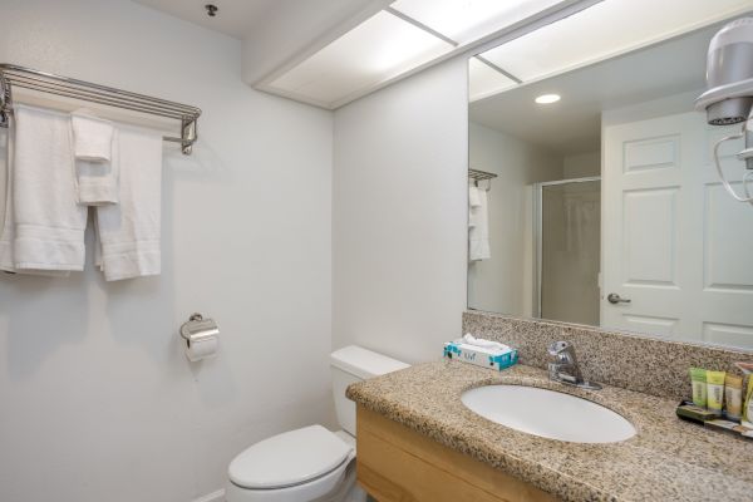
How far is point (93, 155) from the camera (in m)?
1.307
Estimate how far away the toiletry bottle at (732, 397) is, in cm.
81.5
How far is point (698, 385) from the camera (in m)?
0.865
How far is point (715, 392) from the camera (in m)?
0.833
